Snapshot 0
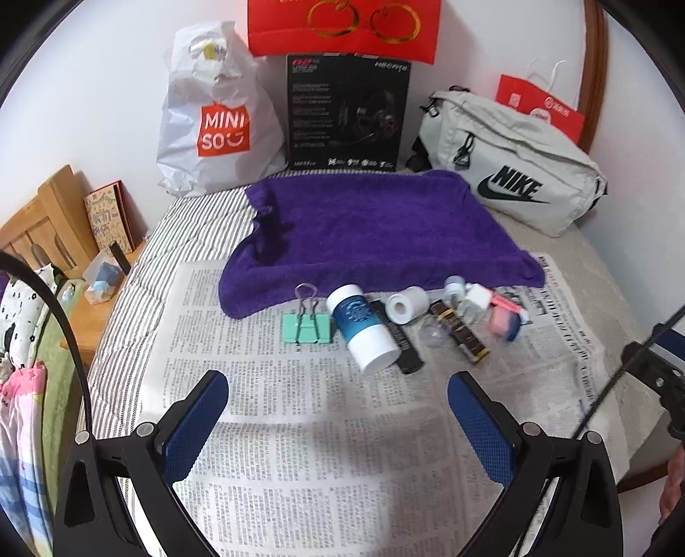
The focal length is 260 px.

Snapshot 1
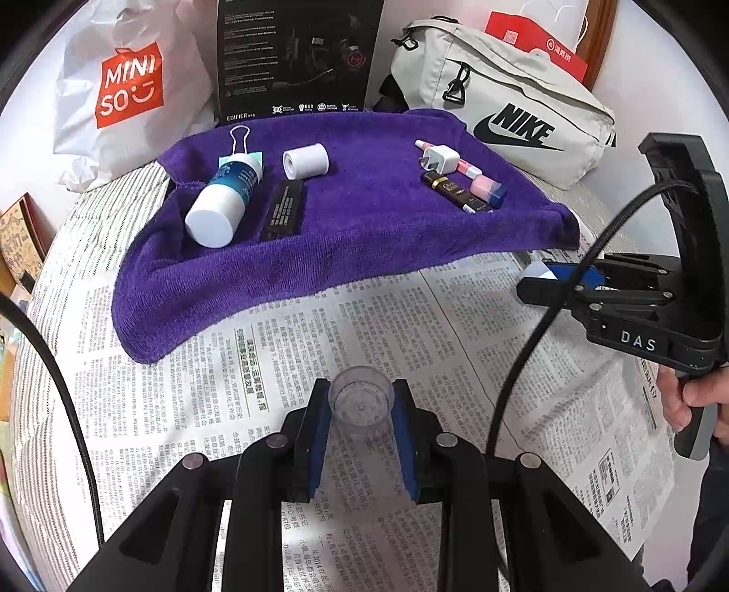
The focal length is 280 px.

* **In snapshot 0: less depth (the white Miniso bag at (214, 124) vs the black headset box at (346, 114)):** the white Miniso bag
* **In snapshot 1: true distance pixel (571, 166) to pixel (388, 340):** 42.4 cm
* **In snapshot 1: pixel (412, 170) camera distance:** 25.4 cm
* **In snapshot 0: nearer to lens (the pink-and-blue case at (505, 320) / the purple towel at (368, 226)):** the pink-and-blue case
